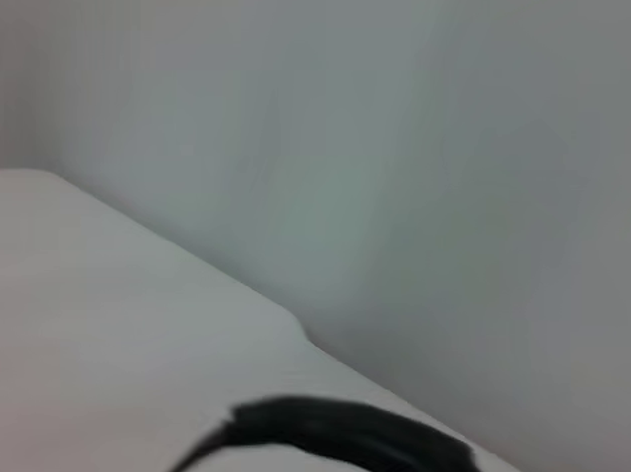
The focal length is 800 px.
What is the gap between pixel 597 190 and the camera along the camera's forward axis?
1.570 ft

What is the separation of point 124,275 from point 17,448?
25.0 centimetres

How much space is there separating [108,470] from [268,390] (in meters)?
0.132

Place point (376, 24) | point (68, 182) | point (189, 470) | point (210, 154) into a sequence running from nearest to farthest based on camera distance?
point (189, 470)
point (376, 24)
point (210, 154)
point (68, 182)

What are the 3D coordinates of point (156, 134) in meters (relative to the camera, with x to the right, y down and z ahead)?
(-0.156, -0.099, 0.794)

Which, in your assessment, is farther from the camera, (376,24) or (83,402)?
(376,24)

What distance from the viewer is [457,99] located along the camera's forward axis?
1.792ft

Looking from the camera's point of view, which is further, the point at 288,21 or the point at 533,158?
the point at 288,21

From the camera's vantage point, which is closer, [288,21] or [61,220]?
[288,21]

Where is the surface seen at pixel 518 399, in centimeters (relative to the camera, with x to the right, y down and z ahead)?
(13.2, 10.7, 52.5)

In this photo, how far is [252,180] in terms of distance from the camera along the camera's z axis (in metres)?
0.701

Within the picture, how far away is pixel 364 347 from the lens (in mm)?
616

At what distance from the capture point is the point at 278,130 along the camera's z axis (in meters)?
0.672

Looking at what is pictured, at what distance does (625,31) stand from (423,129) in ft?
0.504

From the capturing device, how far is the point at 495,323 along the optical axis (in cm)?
53.4

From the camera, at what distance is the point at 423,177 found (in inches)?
22.46

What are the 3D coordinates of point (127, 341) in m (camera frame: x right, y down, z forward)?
(-0.130, 0.073, 0.565)

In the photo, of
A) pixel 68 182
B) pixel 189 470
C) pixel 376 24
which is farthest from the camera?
pixel 68 182

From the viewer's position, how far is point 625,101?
0.463m

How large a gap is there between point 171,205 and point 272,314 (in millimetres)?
198

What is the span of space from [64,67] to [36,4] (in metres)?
0.087

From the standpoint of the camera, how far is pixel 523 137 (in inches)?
20.13

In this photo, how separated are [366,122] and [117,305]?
9.18 inches
